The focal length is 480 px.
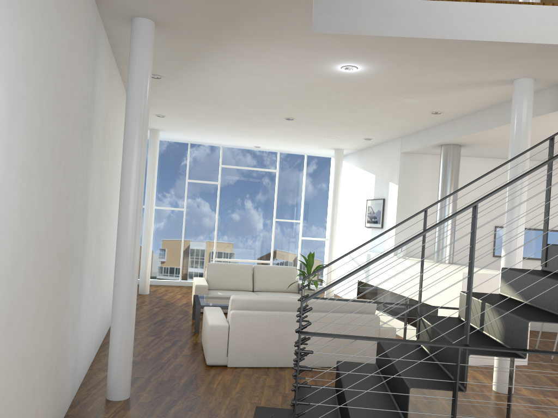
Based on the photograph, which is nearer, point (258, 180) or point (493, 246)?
point (493, 246)

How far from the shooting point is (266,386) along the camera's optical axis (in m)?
3.46

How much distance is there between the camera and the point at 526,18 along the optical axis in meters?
3.00

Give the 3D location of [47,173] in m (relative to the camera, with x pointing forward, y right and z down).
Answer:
(2.00, -0.96, -0.20)

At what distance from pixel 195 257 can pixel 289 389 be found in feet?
16.5

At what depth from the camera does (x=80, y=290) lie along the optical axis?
301 centimetres

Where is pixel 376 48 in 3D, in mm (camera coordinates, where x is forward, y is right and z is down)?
(3263, 657, -1173)

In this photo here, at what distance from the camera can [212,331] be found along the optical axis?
3819mm

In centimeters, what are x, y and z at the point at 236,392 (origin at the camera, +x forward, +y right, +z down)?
(330, -29, 117)

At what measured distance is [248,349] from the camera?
3867 millimetres

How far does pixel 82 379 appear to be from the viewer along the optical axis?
10.9 ft

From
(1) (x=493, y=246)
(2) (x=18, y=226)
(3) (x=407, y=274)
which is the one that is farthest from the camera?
(1) (x=493, y=246)

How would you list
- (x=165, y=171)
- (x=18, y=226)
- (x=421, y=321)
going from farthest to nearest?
(x=165, y=171)
(x=421, y=321)
(x=18, y=226)

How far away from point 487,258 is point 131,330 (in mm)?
4890

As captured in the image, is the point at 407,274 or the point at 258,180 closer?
the point at 407,274

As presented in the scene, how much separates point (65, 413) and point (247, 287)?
12.6ft

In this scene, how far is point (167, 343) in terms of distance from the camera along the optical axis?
174 inches

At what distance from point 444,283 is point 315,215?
4225mm

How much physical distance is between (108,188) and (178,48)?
51.3 inches

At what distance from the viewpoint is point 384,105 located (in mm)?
4762

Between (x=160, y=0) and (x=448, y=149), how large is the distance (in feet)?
12.5

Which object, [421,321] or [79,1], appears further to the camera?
[421,321]

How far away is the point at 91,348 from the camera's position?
3656 millimetres
